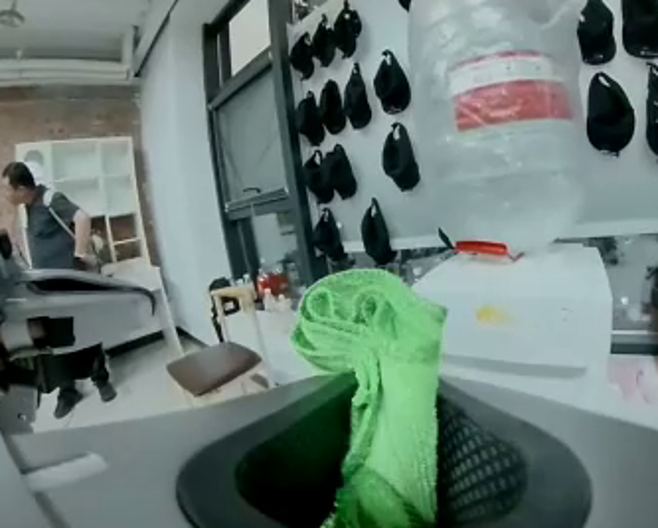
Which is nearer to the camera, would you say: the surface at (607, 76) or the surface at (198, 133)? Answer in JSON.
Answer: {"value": "surface at (607, 76)"}
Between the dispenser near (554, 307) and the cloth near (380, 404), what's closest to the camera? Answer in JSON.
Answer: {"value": "cloth"}
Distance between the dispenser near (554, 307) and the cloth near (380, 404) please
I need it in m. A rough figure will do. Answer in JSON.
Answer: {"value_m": 0.32}
